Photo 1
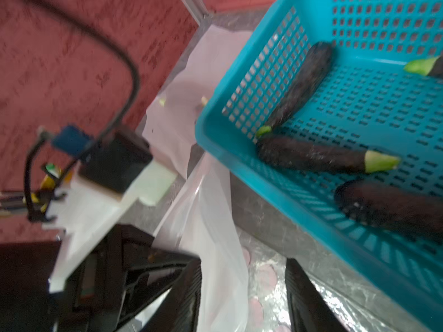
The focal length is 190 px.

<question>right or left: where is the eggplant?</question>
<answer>Right</answer>
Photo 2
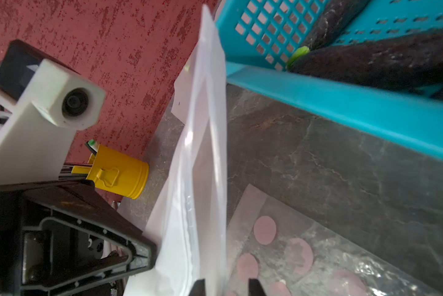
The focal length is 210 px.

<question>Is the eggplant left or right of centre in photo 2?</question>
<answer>Right</answer>
